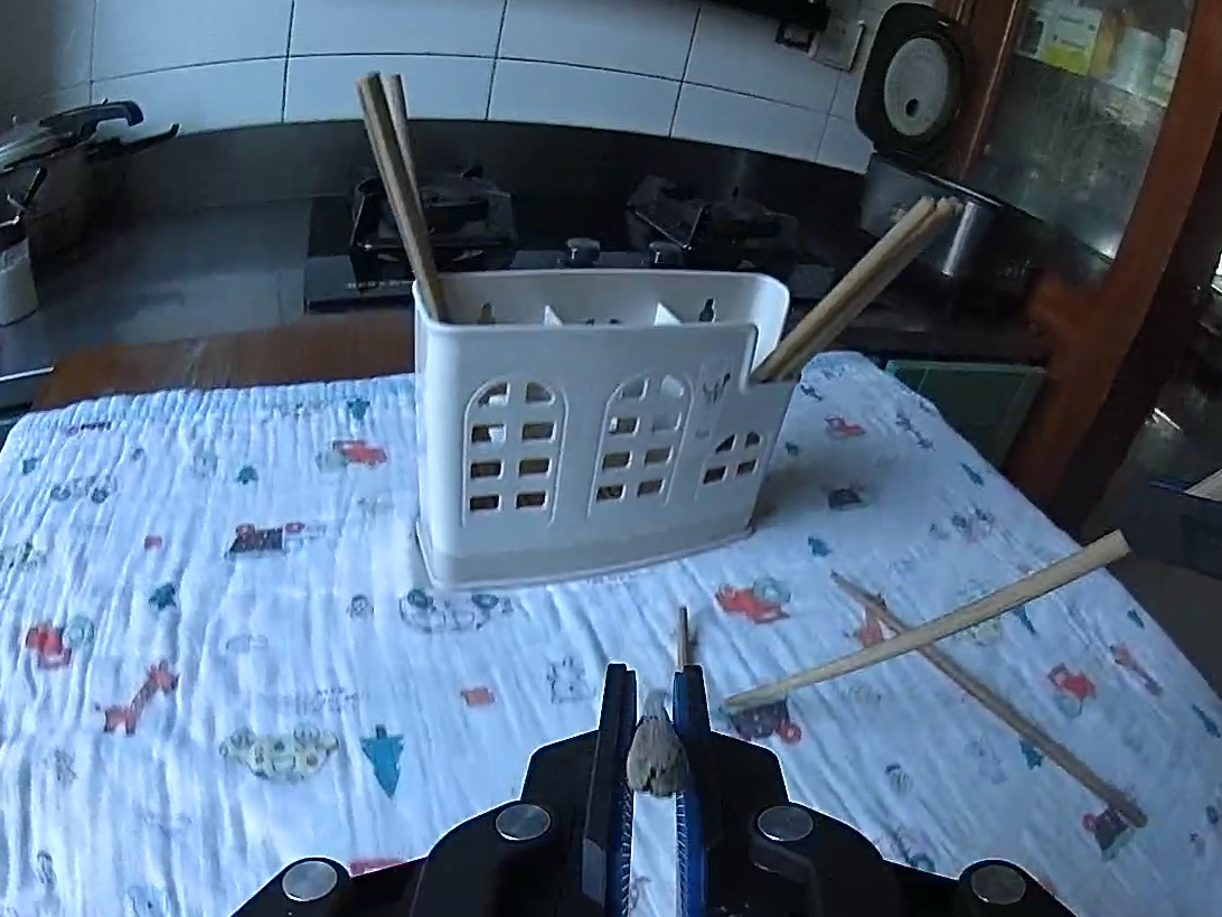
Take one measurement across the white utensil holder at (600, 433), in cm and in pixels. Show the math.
True size ≈ 15.7 cm
Opposite edges: (603, 270), (609, 571)
Size in the image = √((609 - 603)² + (571 - 270)²) = 301 px
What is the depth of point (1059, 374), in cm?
105.7
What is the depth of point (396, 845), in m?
0.226
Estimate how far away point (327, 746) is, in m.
0.252
